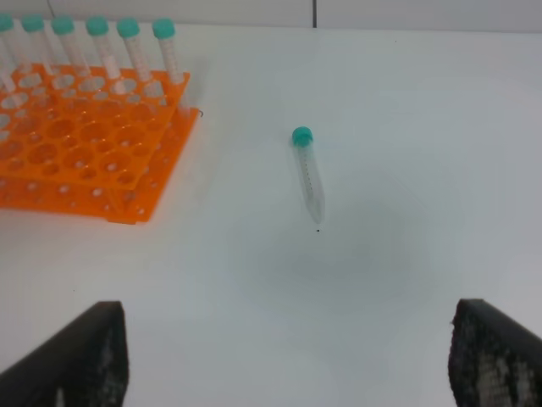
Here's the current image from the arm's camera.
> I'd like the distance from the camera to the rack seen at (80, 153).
I'd say 0.444 m.
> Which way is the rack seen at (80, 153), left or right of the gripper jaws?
Hmm, left.
